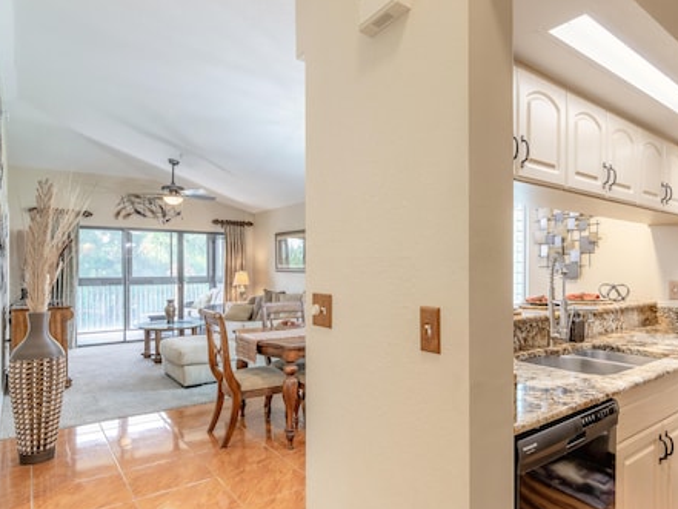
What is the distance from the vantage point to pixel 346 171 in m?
1.35

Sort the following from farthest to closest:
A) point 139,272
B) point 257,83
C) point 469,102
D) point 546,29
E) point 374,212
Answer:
point 139,272 > point 257,83 > point 546,29 > point 374,212 > point 469,102

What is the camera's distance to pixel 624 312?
278 centimetres

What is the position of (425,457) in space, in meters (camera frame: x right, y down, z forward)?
(0.21, 0.49, 1.04)

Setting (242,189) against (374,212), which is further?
(242,189)

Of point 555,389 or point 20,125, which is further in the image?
point 20,125

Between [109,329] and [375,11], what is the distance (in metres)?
8.04

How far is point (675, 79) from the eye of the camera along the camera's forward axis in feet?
5.84

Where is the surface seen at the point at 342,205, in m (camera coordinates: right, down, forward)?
(0.02, -0.15, 1.36)

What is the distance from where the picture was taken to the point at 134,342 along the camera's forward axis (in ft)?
25.8

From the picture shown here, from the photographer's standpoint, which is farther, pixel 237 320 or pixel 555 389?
pixel 237 320

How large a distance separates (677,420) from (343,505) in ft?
4.93

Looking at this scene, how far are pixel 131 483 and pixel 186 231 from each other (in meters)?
6.27

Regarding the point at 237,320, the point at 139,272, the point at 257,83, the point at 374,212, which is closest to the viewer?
the point at 374,212

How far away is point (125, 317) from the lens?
26.2 feet

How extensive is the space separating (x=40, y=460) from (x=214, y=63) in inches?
123

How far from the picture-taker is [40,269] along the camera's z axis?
3058 mm

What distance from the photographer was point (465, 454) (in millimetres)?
942

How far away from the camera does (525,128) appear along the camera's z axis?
5.28ft

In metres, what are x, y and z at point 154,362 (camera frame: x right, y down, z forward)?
(-2.40, 1.43, 6.05)

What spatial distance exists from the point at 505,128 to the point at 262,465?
8.65 ft

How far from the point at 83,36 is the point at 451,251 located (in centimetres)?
413

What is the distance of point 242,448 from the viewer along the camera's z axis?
3.15 m
